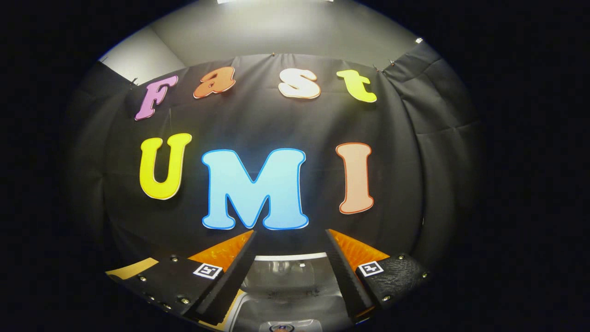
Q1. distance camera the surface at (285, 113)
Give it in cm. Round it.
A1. 53 cm.

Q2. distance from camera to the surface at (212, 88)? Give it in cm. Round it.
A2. 52 cm.

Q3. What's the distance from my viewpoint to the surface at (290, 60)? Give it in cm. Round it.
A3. 60 cm.

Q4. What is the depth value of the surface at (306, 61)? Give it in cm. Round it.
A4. 61 cm.

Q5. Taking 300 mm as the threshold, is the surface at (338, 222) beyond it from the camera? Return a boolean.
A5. True

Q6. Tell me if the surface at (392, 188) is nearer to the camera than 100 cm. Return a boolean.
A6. True

